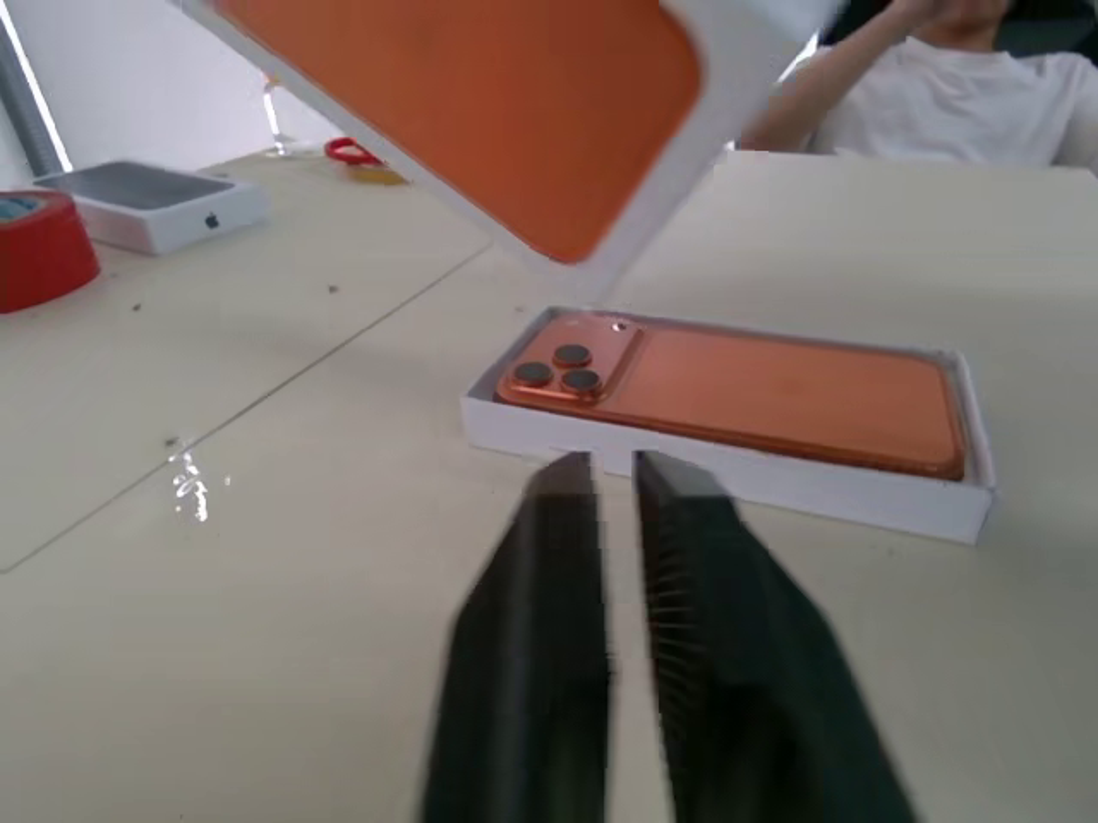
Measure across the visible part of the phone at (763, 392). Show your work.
Real size ≈ 15.9 cm
Edges: (518, 356), (959, 422)
Size in the image = √((959 - 518)² + (422 - 356)²) = 446 px
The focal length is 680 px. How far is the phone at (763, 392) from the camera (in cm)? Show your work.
Depth = focal length × real size / size in the image = 680 × 15.9 / 446 = 24.2 cm
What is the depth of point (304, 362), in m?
0.321
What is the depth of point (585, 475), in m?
0.088
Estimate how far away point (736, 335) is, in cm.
28.3
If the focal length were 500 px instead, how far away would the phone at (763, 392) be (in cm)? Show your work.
Depth = focal length × real size / size in the image = 500 × 15.9 / 446 = 17.8 cm
